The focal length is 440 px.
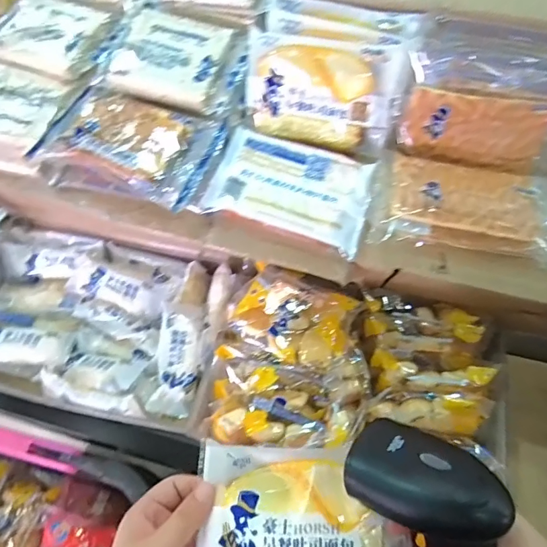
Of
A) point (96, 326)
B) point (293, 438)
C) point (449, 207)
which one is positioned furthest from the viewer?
point (96, 326)

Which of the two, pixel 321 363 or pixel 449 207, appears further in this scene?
pixel 321 363

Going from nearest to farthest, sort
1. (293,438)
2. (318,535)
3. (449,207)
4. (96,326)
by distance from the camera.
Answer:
(318,535), (449,207), (293,438), (96,326)

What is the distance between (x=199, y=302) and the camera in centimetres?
51.3

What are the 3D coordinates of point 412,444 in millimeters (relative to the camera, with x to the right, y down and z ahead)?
(87, 106, 274)

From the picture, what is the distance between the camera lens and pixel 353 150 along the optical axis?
441 millimetres

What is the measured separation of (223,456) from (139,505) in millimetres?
67

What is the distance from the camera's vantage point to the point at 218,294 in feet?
1.623

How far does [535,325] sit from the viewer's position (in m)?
0.442

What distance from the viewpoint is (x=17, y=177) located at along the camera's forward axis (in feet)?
1.449

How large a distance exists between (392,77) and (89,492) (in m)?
0.620

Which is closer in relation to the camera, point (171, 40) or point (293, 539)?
point (293, 539)

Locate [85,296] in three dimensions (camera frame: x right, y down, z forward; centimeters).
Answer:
(-22.2, 2.7, 52.3)

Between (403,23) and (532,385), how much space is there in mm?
397

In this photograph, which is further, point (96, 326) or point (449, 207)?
point (96, 326)

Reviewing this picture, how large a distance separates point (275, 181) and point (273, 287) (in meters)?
0.107

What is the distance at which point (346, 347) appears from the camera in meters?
0.440

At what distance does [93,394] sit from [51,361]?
0.244 feet

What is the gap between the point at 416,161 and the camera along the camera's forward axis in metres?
0.417

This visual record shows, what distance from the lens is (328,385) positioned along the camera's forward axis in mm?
446

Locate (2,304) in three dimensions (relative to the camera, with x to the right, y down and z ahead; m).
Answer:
(-0.326, 0.037, 0.530)

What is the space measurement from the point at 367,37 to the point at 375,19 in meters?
0.026

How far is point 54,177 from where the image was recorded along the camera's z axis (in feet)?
1.416
